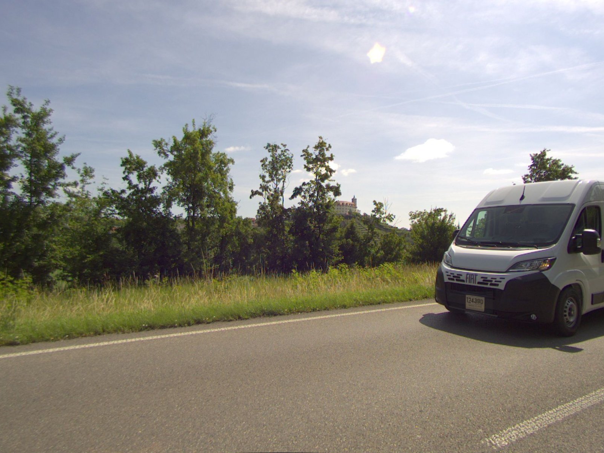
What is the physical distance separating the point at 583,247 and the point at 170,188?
1751 centimetres

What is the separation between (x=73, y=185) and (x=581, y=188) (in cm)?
2404

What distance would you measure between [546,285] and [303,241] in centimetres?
1814

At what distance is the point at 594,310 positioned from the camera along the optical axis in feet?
21.0

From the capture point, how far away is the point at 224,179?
23065 mm

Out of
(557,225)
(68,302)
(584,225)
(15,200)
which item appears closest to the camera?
(584,225)

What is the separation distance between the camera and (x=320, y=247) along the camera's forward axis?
2560 centimetres

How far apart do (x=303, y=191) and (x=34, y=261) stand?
16.0 metres

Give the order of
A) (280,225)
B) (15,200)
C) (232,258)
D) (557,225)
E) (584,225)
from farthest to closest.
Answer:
(280,225), (232,258), (15,200), (557,225), (584,225)

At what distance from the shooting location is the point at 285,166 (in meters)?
28.2

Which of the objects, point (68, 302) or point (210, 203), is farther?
point (210, 203)

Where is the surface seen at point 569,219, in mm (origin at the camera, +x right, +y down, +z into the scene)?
(5509, -133, 7997)

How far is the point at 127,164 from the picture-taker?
20.7 meters

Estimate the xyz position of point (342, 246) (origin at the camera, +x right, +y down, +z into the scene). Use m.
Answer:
(2.94, 1.44, 27.58)

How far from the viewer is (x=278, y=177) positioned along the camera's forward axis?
29.6 meters

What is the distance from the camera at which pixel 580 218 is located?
781cm

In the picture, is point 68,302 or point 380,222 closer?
point 68,302

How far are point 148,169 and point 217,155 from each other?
4071 millimetres

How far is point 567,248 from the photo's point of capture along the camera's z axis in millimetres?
6423

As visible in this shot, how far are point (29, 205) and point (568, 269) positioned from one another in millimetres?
19377

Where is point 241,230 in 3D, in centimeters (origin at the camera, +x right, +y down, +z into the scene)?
(-363, 23, 2175)

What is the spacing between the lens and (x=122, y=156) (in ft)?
67.9

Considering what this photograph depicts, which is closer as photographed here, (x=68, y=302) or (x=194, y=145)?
(x=68, y=302)
